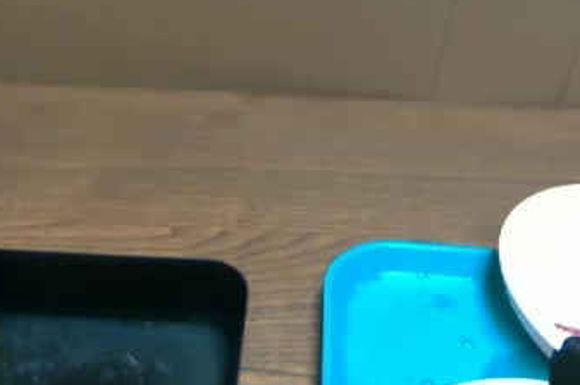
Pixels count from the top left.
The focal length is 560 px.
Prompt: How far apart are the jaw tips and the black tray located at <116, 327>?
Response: approximately 24.7 centimetres

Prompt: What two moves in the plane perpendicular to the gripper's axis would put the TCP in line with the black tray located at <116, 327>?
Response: 9.3 centimetres left; 15.0 centimetres down

